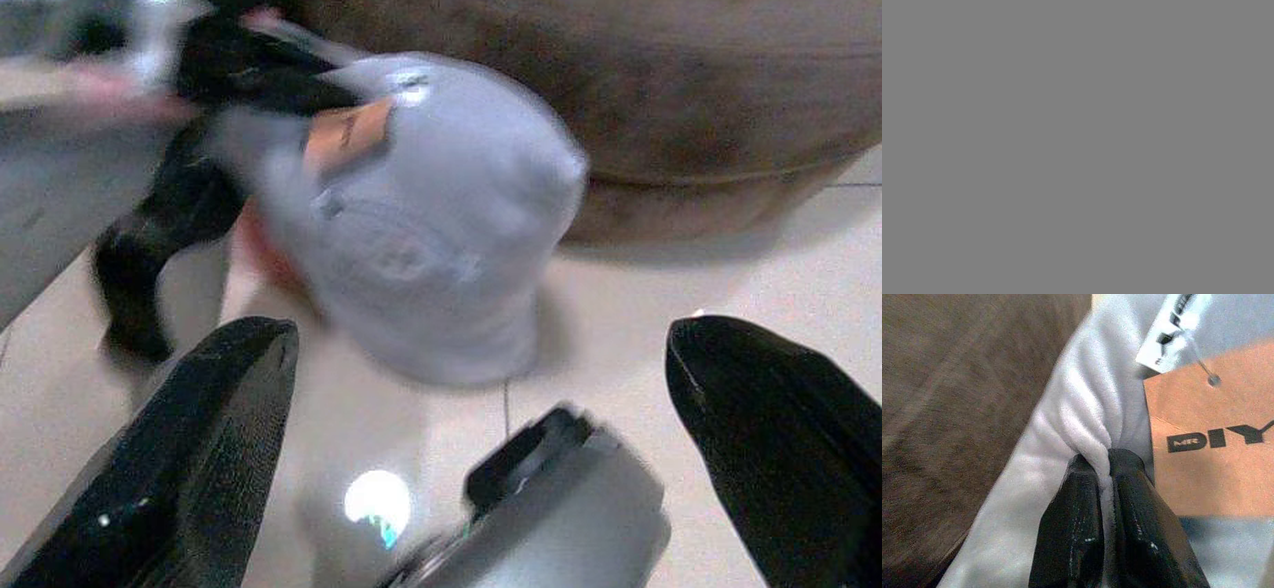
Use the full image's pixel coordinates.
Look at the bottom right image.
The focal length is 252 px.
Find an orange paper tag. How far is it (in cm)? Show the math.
Pixel: (1212, 434)
Endpoints: (1209, 360), (1209, 514)
Size in pixels = 514 − 360 = 154 px
Real size ≈ 5.2 cm
Depth = focal length × real size ÷ size in pixels = 252 × 5.2 ÷ 154 = 8.5 cm
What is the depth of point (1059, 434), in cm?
10.3
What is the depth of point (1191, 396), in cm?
8.7
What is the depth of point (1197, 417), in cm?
8.6
